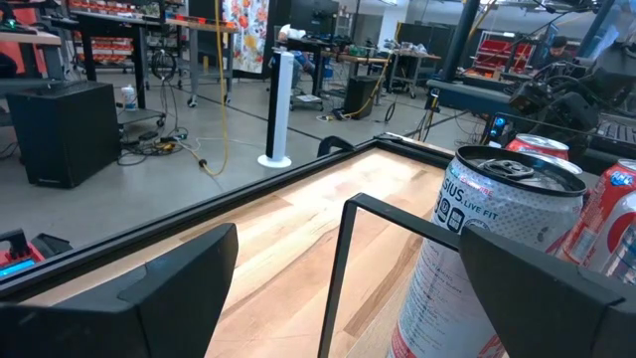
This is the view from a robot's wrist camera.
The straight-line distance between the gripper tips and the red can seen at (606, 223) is 302 millimetres.
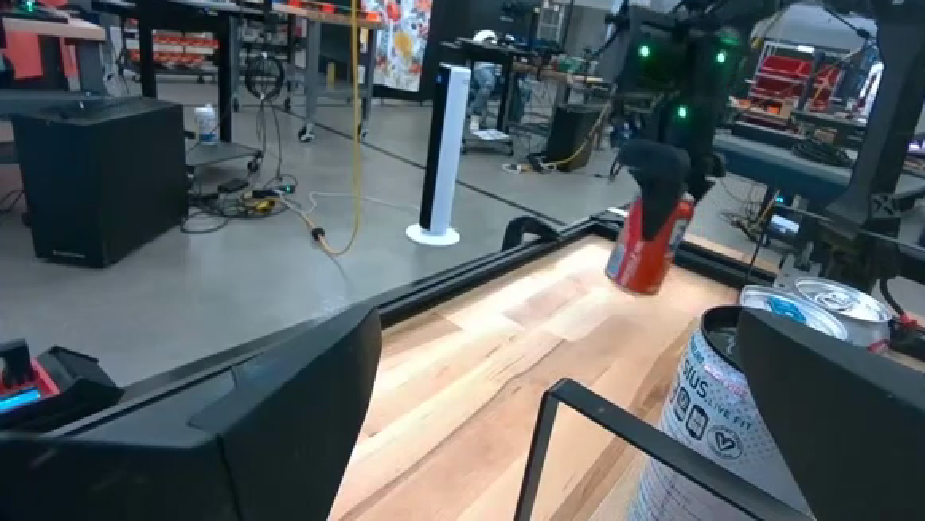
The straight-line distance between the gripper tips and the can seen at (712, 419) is 87 millimetres.
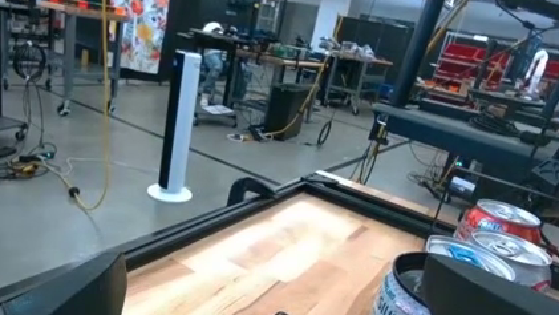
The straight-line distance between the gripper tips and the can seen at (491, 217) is 378 millimetres.
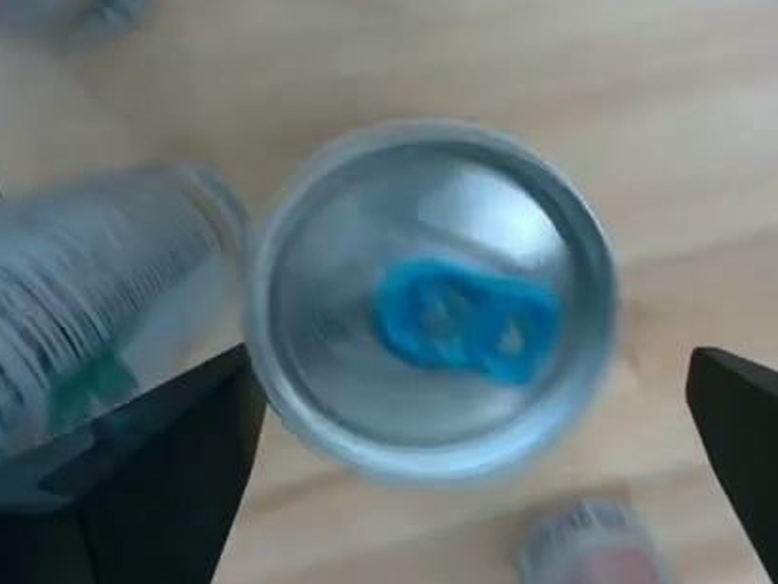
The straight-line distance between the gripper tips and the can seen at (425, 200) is 32 millimetres.
